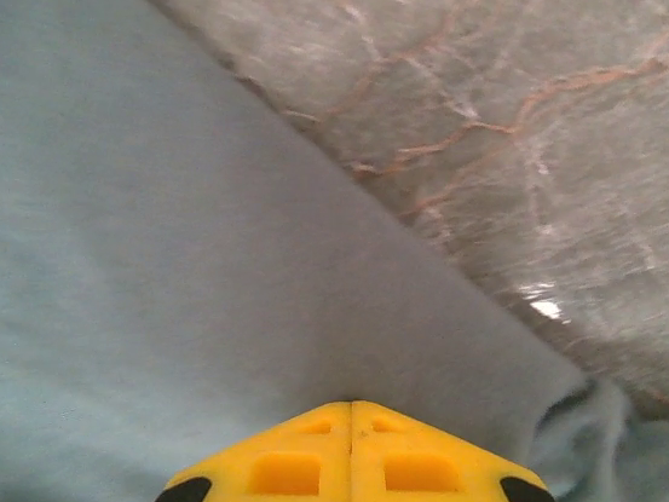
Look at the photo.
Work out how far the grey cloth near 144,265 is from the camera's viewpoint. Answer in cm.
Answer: 11.3 cm
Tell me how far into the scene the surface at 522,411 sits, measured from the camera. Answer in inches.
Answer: 4.2 in
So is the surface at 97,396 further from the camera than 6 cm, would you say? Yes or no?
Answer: yes
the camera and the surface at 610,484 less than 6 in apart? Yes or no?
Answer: yes
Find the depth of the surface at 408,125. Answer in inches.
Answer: 4.0 in
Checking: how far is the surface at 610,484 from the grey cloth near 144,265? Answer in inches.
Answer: 4.7 in
